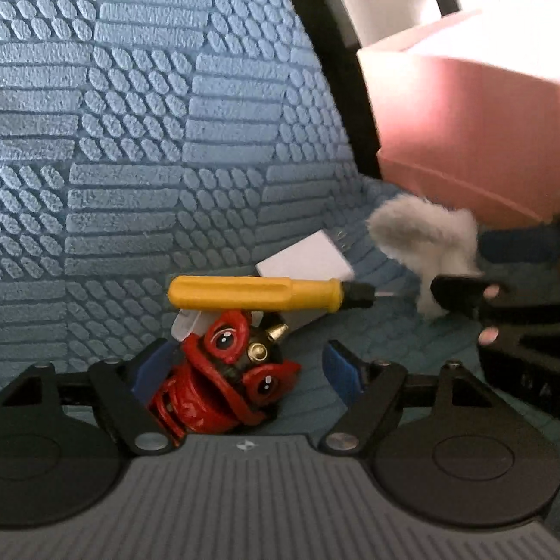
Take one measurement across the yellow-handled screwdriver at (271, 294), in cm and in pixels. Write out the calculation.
True span ≈ 1.7 cm
Opposite edges: (271, 311), (272, 278)
Apparent span = √((272 - 271)² + (311 - 278)²) = 33 px
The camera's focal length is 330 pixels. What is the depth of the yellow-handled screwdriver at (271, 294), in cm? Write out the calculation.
Depth = focal length × true span / apparent span = 330 × 1.7 / 33 = 17.0 cm
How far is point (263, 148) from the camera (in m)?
0.178
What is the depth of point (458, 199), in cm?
17.8
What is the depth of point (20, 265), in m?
0.130
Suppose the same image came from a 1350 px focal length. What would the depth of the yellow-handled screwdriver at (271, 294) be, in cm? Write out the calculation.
Depth = focal length × true span / apparent span = 1350 × 1.7 / 33 = 69.5 cm
